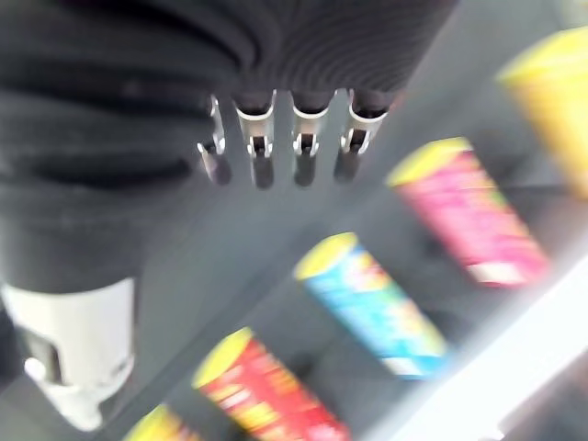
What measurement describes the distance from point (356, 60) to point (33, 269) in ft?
0.297

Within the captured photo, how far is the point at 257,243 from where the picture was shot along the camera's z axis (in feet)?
1.674

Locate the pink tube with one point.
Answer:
(473, 220)

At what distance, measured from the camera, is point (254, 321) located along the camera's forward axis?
523 millimetres

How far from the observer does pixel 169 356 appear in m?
0.521

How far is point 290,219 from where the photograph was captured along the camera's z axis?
0.509 m

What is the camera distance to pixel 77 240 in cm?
7.0

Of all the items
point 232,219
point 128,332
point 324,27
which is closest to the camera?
point 324,27

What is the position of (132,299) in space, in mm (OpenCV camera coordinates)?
(-48, 21, 94)

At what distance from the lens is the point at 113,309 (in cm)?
9.0

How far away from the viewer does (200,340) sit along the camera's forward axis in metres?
0.521

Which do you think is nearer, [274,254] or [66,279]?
[66,279]

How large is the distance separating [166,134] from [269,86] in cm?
2.6

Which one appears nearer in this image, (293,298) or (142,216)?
(142,216)

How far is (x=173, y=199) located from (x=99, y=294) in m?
0.037

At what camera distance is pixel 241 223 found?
50.3 centimetres

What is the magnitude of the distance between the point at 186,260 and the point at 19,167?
46.6cm

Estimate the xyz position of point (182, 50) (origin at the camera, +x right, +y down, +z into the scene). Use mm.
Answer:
(-16, -31, 49)
